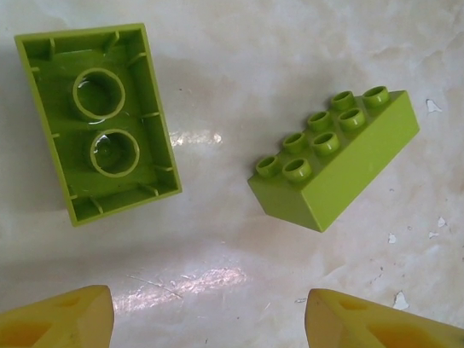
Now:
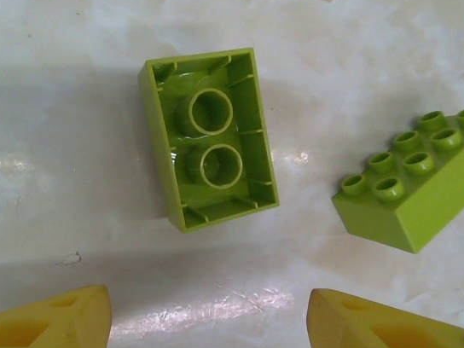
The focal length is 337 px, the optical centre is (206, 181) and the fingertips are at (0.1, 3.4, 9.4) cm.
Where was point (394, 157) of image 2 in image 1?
[306, 137]
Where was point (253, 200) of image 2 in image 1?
[155, 187]
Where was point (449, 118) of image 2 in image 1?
[357, 98]
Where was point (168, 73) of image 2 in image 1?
[50, 51]
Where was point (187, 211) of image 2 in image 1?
[85, 202]
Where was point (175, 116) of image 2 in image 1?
[66, 98]
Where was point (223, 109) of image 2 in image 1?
[117, 91]
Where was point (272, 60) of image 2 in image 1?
[179, 38]
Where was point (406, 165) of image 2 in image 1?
[314, 146]
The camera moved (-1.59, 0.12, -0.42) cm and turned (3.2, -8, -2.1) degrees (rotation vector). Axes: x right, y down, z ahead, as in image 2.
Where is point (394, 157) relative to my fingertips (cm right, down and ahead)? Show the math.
In image 1: (306, 137)
Lens distortion: small
Without the rotation = (306, 137) rotated by (-3.2, 8, 2.1) degrees = (360, 159)
Shift in x = 360 - 394 = -34 px
Pixels from centre = 360 - 206 = 154 px
Depth = (focal length · move right - pixels from centre · move ahead) / shift = (337 · (-1.59) - 154 · (-0.42)) / (-34) = (-535.83 - (-64.68)) / (-34) = -471.15 / (-34) = 13.9 cm
Right of the camera = (x - centre x) · depth / focal length = (394 - 206) · 13.9 / 337 = 7.8 cm
Down from the camera = (y - centre y) · depth / focal length = (157 - 181) · 13.9 / 337 = -1.0 cm
From the fingertips = (right, down, depth) - fingertips = (7.8, -1.0, 13.9) - (0.1, 3.4, 9.4) = (7.7, -4.4, 4.5) cm
Would the fingertips close on that exact spot? no
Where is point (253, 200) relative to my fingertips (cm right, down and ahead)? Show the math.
In image 1: (155, 187)
Lens distortion: small
Without the rotation = (155, 187) rotated by (-3.2, 8, 2.1) degrees = (202, 205)
Shift in x = 202 - 253 = -51 px
Pixels from centre = 202 - 206 = -4 px
Depth = (focal length · move right - pixels from centre · move ahead) / shift = (337 · (-1.59) - (-4) · (-0.42)) / (-51) = (-535.83 - 1.68) / (-51) = -537.51 / (-51) = 10.5 cm
Right of the camera = (x - centre x) · depth / focal length = (253 - 206) · 10.5 / 337 = 1.5 cm
Down from the camera = (y - centre y) · depth / focal length = (200 - 181) · 10.5 / 337 = 0.6 cm
From the fingertips = (right, down, depth) - fingertips = (1.5, 0.6, 10.5) - (0.1, 3.4, 9.4) = (1.4, -2.8, 1.1) cm
Would the fingertips close on that exact spot? no
